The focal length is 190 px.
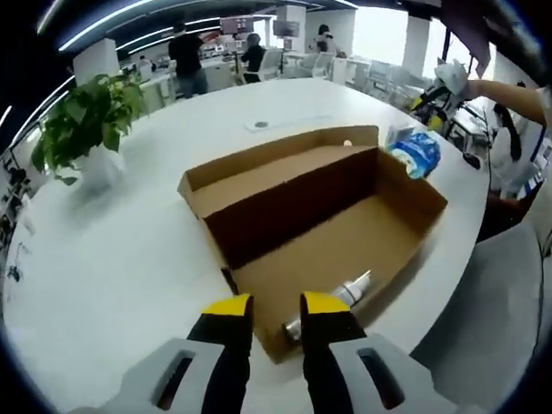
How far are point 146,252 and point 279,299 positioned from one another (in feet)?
0.721

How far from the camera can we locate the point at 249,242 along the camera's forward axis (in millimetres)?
243

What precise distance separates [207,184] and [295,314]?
252 mm

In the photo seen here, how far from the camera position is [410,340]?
156 millimetres

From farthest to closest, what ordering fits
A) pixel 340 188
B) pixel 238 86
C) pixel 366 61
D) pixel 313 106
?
1. pixel 366 61
2. pixel 238 86
3. pixel 313 106
4. pixel 340 188

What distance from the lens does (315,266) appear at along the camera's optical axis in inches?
9.36

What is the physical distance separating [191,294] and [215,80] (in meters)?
3.096

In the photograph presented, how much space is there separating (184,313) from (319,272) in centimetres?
18.3

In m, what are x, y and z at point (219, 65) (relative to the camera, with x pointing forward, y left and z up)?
(2.249, 0.858, 2.142)

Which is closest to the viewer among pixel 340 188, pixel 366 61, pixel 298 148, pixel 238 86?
pixel 340 188

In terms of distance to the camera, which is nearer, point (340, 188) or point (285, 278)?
point (285, 278)

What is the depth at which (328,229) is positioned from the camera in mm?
275

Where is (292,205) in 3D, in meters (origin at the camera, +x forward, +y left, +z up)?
(0.249, -0.021, 0.002)

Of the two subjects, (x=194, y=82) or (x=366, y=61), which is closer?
(x=194, y=82)

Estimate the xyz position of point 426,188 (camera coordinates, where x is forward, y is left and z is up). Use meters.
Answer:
(0.222, -0.224, 0.028)

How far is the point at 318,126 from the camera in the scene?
0.505 metres

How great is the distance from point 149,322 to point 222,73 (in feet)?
10.412

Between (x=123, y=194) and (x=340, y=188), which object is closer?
(x=340, y=188)

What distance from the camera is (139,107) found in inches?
14.61

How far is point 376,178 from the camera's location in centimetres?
30.7

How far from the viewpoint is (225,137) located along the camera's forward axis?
18.64 inches

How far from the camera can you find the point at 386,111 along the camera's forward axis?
65.5cm

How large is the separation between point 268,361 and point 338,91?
41.66 inches
